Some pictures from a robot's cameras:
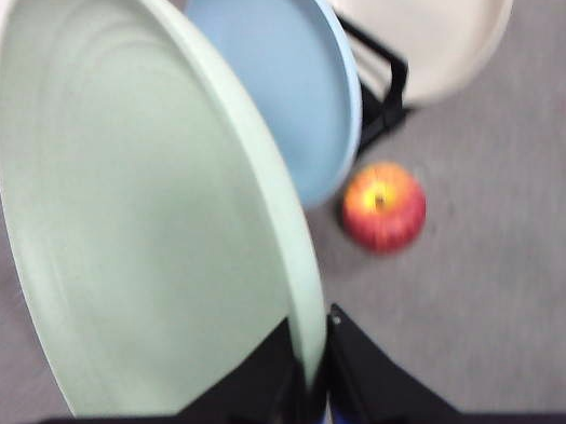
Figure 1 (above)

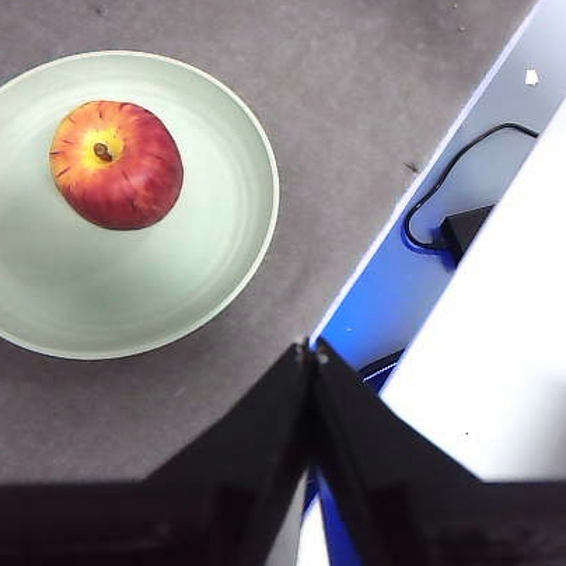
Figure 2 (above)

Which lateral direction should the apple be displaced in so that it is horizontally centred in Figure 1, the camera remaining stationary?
left
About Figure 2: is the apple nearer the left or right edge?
left
